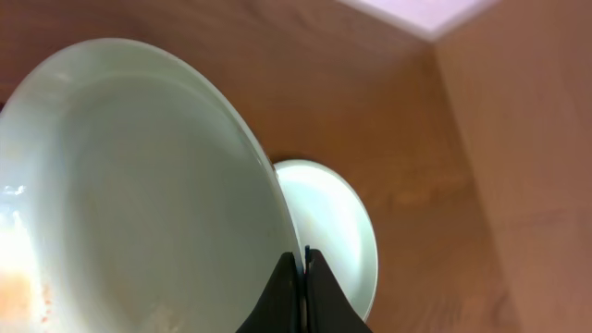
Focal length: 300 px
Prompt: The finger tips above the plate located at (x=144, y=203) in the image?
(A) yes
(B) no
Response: (B) no

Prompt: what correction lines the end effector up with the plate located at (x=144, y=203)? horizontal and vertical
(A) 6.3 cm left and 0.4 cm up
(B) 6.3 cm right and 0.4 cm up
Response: (A) 6.3 cm left and 0.4 cm up

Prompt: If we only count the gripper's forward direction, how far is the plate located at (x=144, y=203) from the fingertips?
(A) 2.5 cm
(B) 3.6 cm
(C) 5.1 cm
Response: (B) 3.6 cm

